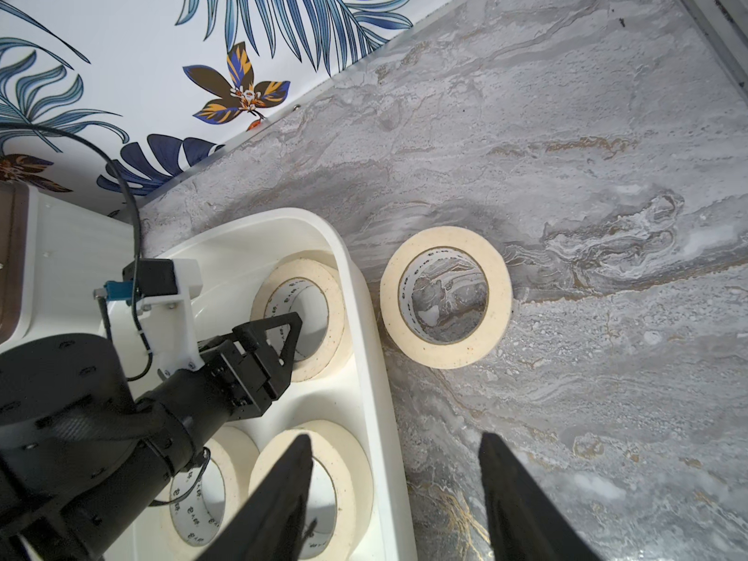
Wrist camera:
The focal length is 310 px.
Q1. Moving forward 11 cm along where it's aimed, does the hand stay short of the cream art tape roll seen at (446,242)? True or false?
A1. True

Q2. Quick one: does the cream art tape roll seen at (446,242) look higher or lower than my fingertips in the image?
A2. Higher

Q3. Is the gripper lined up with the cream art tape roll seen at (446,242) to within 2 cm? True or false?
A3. False

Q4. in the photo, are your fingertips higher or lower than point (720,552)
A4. Higher

